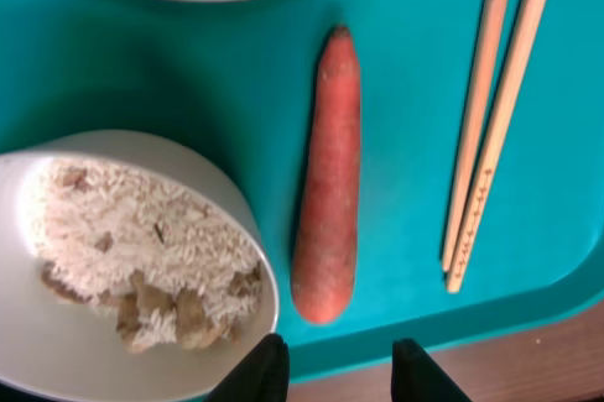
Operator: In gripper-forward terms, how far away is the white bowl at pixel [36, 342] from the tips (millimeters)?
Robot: 53 millimeters.
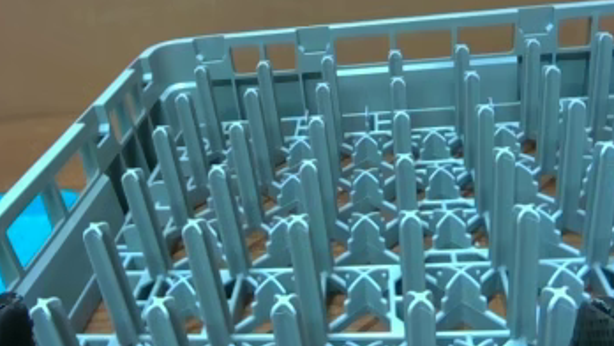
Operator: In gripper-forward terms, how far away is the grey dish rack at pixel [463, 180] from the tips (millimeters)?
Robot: 292 millimeters.
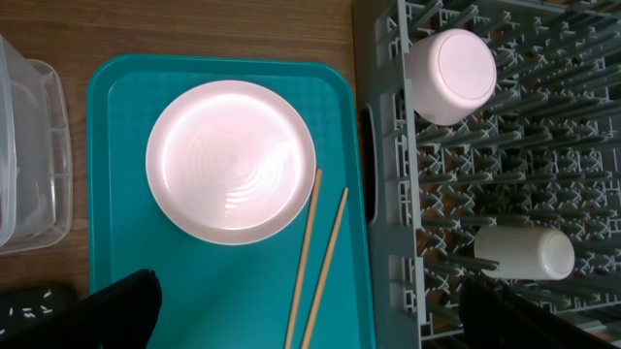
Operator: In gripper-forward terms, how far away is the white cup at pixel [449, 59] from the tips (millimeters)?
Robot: 314 millimeters.
